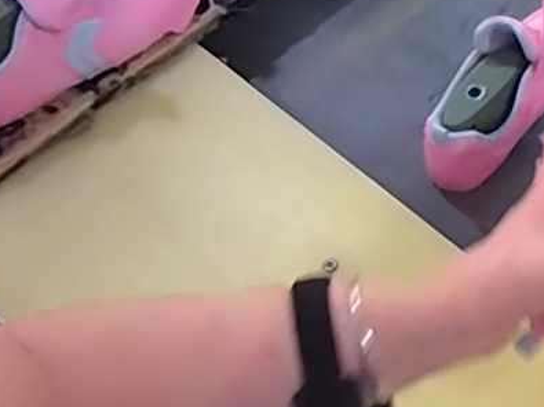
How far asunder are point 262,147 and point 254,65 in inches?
6.33

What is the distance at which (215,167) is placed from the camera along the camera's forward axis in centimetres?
64.3

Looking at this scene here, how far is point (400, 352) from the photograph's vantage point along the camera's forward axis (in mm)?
388

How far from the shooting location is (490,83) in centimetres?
59.6

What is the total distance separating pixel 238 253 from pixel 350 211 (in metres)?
0.094

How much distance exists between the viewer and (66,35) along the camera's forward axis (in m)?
0.679

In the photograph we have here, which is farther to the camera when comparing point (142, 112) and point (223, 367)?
point (142, 112)

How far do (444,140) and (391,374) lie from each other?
24.9 cm

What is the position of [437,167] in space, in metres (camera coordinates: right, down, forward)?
(0.133, -0.029, 0.609)

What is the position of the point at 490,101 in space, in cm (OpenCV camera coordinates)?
(17.4, -8.2, 59.7)

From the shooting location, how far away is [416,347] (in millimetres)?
388

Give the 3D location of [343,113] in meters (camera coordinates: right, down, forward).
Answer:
(0.070, -0.084, 0.735)

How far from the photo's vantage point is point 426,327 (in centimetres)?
38.4

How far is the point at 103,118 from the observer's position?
27.78 inches

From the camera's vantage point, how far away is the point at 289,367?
0.388 meters

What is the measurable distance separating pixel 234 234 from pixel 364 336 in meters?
0.256

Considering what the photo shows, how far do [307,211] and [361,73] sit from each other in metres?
0.196

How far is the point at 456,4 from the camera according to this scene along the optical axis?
74.8 cm

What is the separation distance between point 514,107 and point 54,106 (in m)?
0.384
